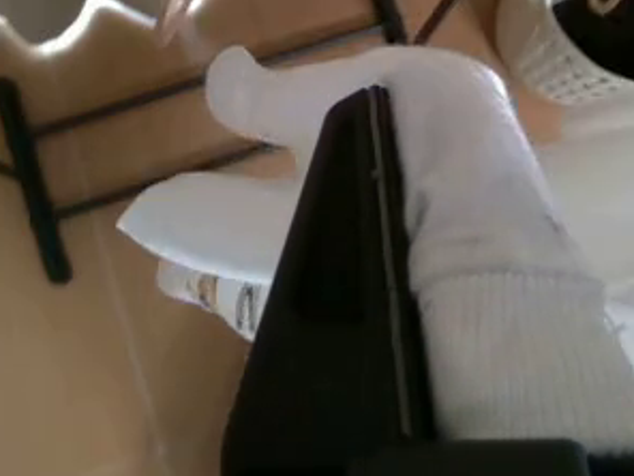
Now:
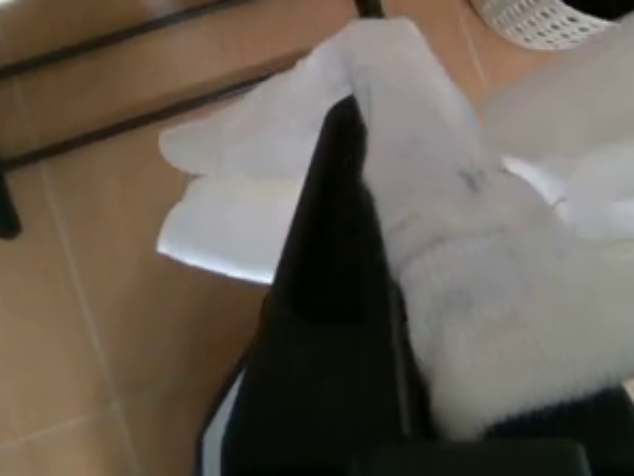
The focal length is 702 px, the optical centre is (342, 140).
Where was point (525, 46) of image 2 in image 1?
[555, 101]
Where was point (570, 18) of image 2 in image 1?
[602, 79]
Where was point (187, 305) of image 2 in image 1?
[229, 351]
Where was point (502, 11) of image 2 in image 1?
[534, 71]
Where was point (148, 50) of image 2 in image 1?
[195, 104]
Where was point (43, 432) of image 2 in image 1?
[90, 473]
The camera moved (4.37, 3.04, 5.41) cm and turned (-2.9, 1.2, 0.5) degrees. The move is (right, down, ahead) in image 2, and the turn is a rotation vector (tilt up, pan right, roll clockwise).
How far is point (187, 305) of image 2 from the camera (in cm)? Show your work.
Match in image 1: (229, 351)
Lens distortion: small
Corrected for the turn = (229, 351) rotated by (2.9, -1.2, -0.5) degrees = (217, 315)
Parallax in x = 217 - 187 = 30 px
Pixels from centre = 217 - 342 = -125 px
Depth = (focal length * move right - pixels from centre * move ahead) / parallax = (702 * 4.37 - (-125) * 5.41) / 30 = (3067.74 - (-676.25)) / 30 = 3743.99 / 30 = 124.8 cm
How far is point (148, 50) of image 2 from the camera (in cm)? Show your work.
Match in image 1: (195, 104)
Lens distortion: small
Corrected for the turn = (195, 104) rotated by (2.9, -1.2, -0.5) degrees = (179, 69)
Parallax in x = 179 - 148 = 31 px
Pixels from centre = 179 - 342 = -163 px
Depth = (focal length * move right - pixels from centre * move ahead) / parallax = (702 * 4.37 - (-163) * 5.41) / 31 = (3067.74 - (-881.83)) / 31 = 3949.57 / 31 = 127.4 cm
